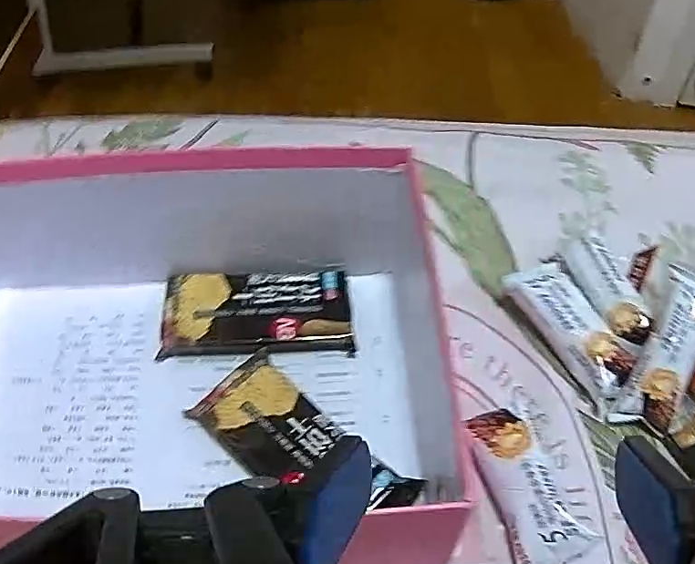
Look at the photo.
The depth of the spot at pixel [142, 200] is 38.2 cm.
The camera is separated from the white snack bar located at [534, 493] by 32.8 cm.
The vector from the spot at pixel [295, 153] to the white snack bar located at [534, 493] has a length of 22.0 cm.
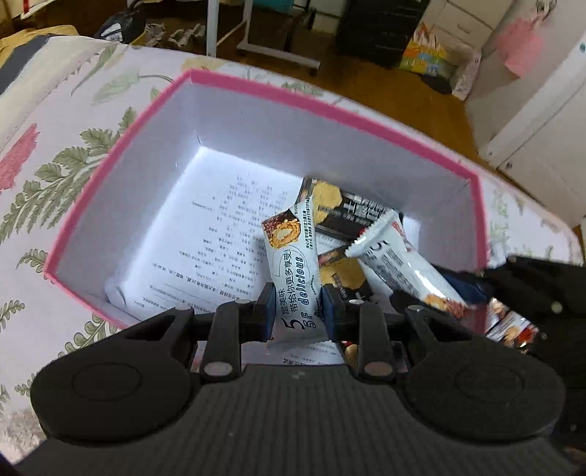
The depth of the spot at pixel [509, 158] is 102.7 cm.
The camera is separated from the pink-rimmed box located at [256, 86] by 20.7 cm.
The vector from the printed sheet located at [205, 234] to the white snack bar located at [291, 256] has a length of 13.2 cm.
